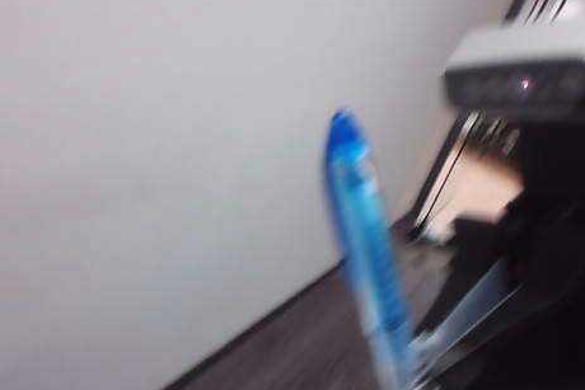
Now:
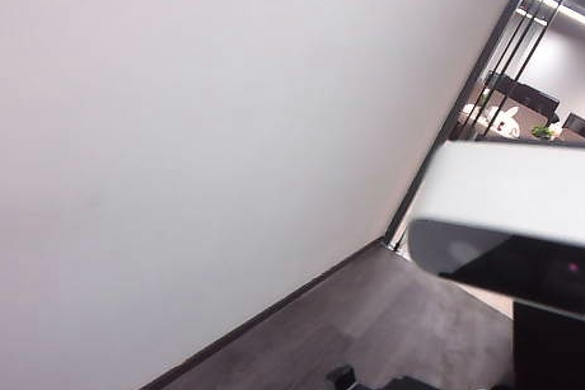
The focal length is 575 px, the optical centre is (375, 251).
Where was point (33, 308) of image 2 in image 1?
[85, 298]
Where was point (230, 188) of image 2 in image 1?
[262, 174]
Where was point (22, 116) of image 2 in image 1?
[67, 114]
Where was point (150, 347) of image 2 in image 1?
[193, 332]
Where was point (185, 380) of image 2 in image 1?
[226, 362]
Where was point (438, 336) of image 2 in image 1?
hidden
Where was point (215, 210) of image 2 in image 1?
[248, 196]
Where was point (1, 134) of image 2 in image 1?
[49, 132]
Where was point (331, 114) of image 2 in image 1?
[355, 95]
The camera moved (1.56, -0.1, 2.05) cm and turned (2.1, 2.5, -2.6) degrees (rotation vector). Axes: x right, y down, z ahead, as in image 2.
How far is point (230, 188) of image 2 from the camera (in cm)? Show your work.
Same point in image 1: (262, 174)
Lens distortion: small
With the camera's turn undone = (262, 174) rotated by (-2.1, -2.5, 2.6) degrees = (239, 189)
Parallax in x = 239 − 230 = 9 px, too small to triangulate
Estimated depth ≈ 141.4 cm
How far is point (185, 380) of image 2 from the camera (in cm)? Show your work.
Same point in image 1: (226, 362)
Lens distortion: small
With the camera's turn undone = (226, 362) rotated by (-2.1, -2.5, 2.6) degrees = (192, 378)
Parallax in x = 192 − 185 = 7 px, too small to triangulate
Estimated depth ≈ 185.2 cm
